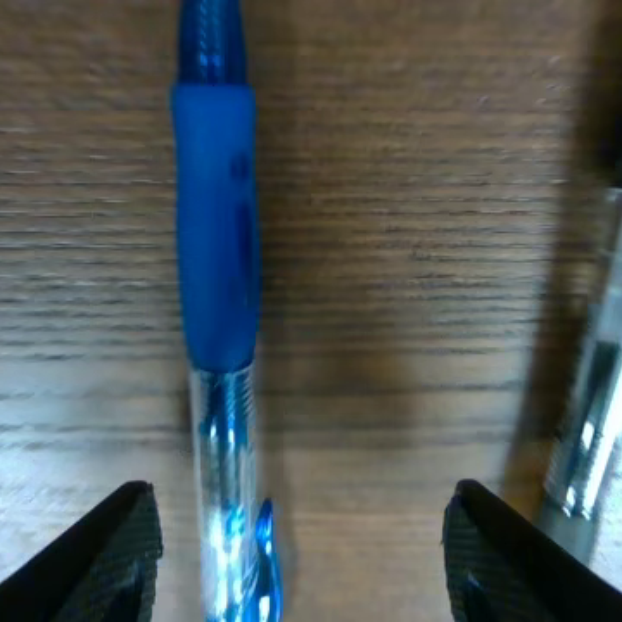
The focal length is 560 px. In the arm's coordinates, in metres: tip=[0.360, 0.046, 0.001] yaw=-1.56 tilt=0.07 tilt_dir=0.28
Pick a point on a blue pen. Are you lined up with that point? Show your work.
Blue pen: at (213, 94)
Where the gripper would land: (309, 467)
Gap right in the picture ~ -0.012 m
Gap up in the picture ~ 0.065 m
Picture right, in the arm's axes = (cos(yaw), sin(yaw)) = (cos(-1.56), sin(-1.56)) = (0.011, -1.000)
Picture up, in the arm's axes = (-sin(yaw), cos(yaw)) = (1.000, 0.011)
Move = gap right * picture right + gap up * picture up = -0.012 * (0.011, -1.000) + 0.065 * (1.000, 0.011) = (0.065, 0.013) m
Target = tip + move = (0.360, 0.046) + (0.065, 0.013) = (0.425, 0.059) m
Length of the move = sqrt(0.065**2 + 0.013**2) = 0.066 m
Lined up (within 0.02 m)? 0.066 >= 0.02, so no
